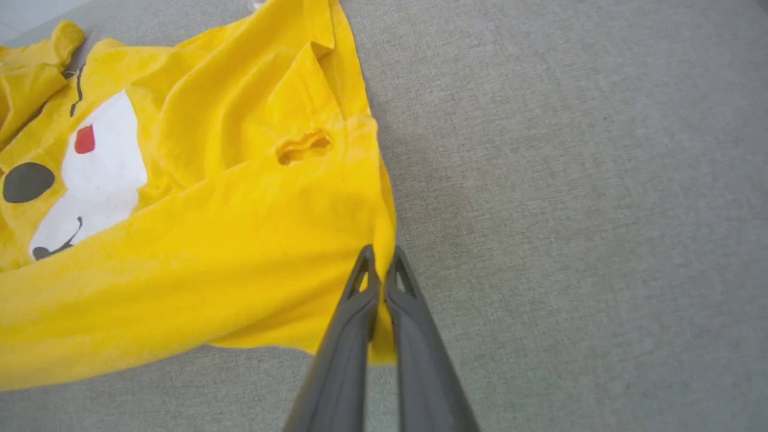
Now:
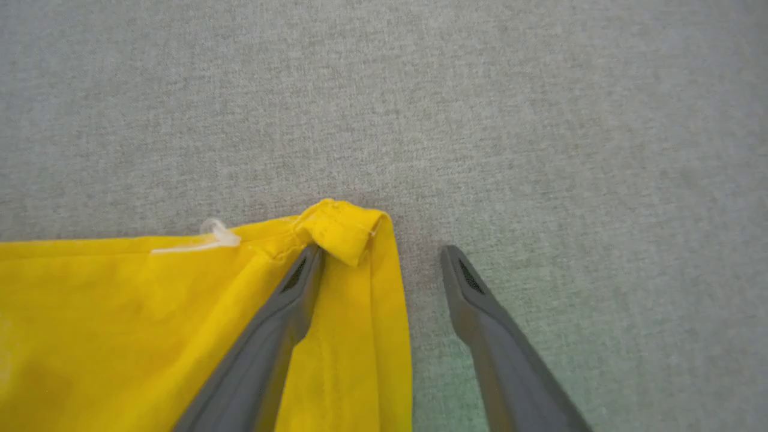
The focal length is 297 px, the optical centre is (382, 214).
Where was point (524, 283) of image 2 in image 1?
[477, 56]
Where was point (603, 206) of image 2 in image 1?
[523, 17]
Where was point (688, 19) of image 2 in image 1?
out of view
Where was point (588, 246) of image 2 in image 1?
[516, 36]
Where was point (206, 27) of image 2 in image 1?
out of view
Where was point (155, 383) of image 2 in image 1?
[276, 117]
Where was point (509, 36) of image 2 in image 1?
out of view
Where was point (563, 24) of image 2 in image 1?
out of view
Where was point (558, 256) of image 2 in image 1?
[497, 42]
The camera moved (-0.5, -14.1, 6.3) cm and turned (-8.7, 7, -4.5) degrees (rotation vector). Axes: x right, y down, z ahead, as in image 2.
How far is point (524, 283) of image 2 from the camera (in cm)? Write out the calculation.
Match in image 1: (477, 56)
Lens distortion: small
Corrected for the turn = (477, 56) rotated by (8.7, -7, 4.5) degrees = (460, 7)
Shift in y = 7 − 283 = -276 px
Pixels from centre = 7 − 214 = -207 px
Depth = (focal length × move down − pixels from centre × move ahead) ÷ shift = (297 × (-14.1) − (-207) × 6.3) ÷ (-276) = (-4187.7 − (-1304.1)) ÷ (-276) = -2883.6 ÷ (-276) = 10.4 cm
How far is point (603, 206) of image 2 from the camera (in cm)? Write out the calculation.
Match in image 1: (523, 17)
Lens distortion: small
Corrected for the turn = (523, 17) rotated by (8.7, -7, 4.5) degrees = (512, -30)
Shift in y = -30 − 206 = -236 px
Pixels from centre = -30 − 214 = -244 px
Depth = (focal length × move down − pixels from centre × move ahead) ÷ shift = (297 × (-14.1) − (-244) × 6.3) ÷ (-236) = (-4187.7 − (-1537.2)) ÷ (-236) = -2650.5 ÷ (-236) = 11.2 cm
